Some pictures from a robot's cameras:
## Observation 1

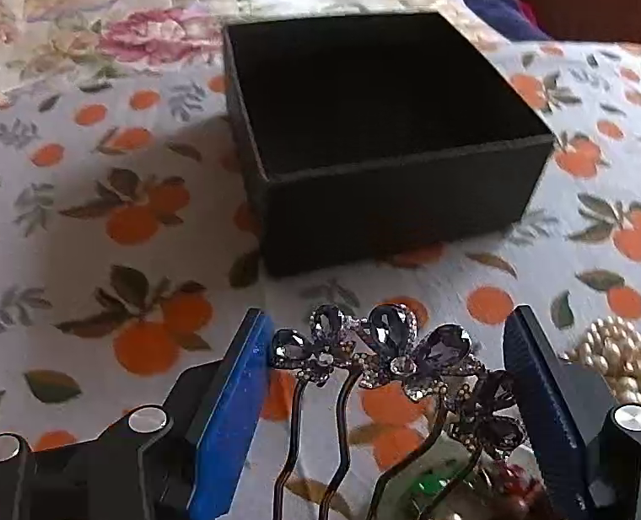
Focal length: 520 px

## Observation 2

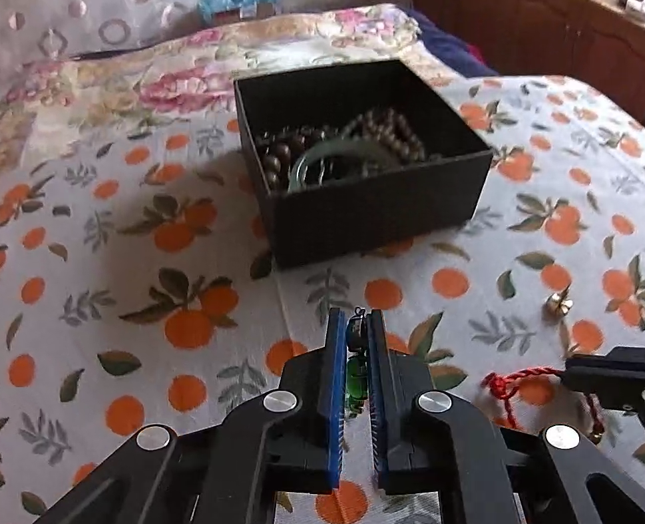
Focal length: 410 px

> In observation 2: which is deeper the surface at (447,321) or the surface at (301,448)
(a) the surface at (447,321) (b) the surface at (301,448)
(a) the surface at (447,321)
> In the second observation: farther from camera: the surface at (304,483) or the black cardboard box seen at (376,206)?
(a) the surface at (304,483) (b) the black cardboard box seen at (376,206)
(b) the black cardboard box seen at (376,206)
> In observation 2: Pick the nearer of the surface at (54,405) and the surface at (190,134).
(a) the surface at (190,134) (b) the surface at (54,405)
(b) the surface at (54,405)
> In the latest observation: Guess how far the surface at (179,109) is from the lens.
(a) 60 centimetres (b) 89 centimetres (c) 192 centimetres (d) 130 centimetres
(b) 89 centimetres
